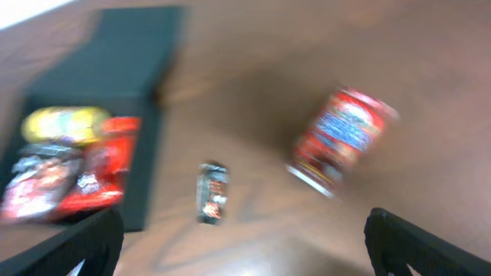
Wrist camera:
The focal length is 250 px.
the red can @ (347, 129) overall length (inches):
5.6
